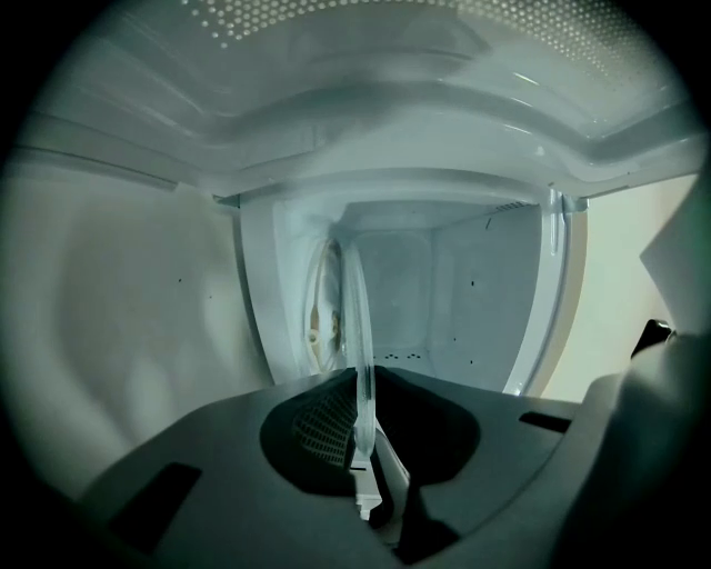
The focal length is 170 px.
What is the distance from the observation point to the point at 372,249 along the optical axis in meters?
0.27

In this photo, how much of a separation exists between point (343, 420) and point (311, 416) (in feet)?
0.11

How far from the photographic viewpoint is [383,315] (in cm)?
31.9

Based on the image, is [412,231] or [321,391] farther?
[412,231]

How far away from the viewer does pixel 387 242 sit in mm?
264

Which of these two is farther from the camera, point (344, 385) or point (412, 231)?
point (412, 231)

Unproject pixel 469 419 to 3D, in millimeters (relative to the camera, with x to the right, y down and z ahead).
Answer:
(39, 49, 43)

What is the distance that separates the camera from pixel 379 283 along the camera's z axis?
0.982 ft

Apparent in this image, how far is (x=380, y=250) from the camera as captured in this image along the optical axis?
269 millimetres

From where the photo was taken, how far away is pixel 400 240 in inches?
10.26

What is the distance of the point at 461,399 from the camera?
53mm

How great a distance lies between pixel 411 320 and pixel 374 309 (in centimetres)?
7.6

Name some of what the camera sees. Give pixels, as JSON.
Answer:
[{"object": "clear glass turntable plate", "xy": [358, 335]}]

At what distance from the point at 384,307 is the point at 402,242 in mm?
125

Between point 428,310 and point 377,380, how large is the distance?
244 millimetres

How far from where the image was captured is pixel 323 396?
0.07 m

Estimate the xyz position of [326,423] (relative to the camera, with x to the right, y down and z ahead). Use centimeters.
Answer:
(-1.6, 6.9, 6.7)
